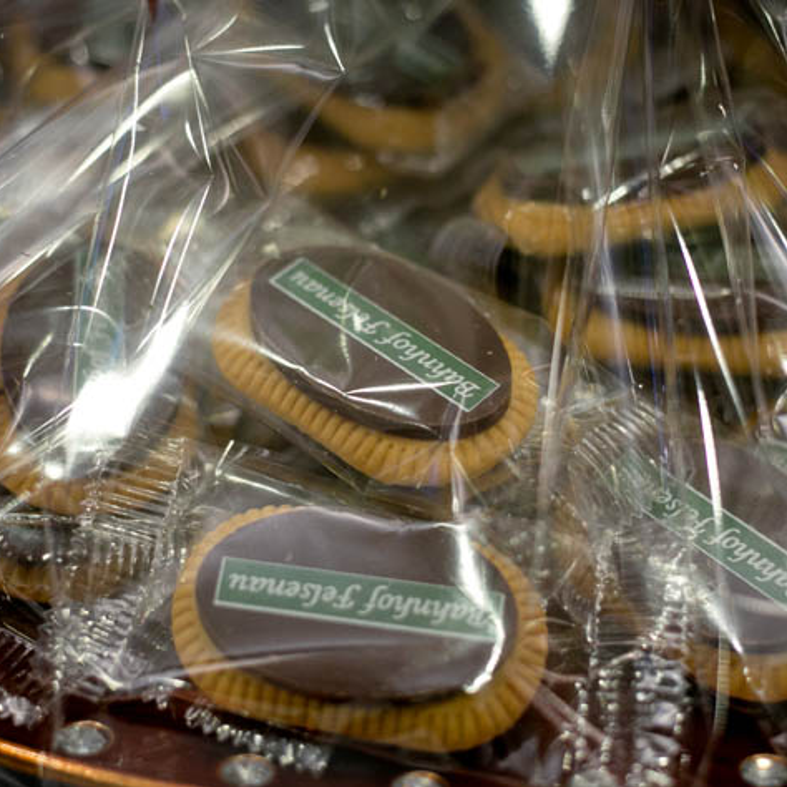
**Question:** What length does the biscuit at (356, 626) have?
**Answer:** 64 millimeters

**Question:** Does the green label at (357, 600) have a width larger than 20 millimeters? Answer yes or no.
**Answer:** no

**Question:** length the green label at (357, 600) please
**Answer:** 50 millimeters

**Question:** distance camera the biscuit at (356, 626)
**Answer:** 310 millimeters

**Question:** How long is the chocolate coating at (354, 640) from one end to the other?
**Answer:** 56 millimeters

